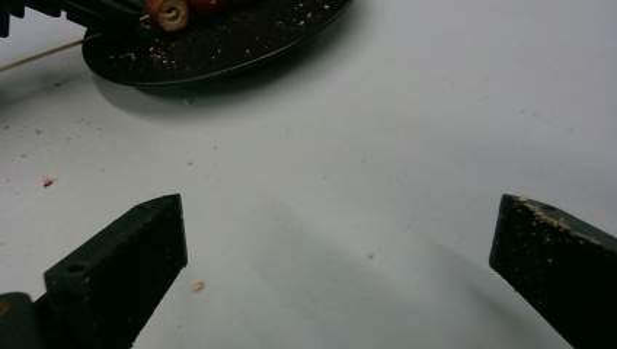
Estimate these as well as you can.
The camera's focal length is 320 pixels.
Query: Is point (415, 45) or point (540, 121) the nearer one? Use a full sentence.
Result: Of point (415, 45) and point (540, 121), the lower depth value goes to point (540, 121).
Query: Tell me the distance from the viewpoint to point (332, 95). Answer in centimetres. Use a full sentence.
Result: The distance from the camera to point (332, 95) comes out to 18.1 cm.
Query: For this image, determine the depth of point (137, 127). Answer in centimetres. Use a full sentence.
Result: The image puts point (137, 127) at a depth of 19.4 cm.
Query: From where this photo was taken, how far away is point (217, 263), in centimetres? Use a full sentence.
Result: Point (217, 263) is at a depth of 13.0 cm.
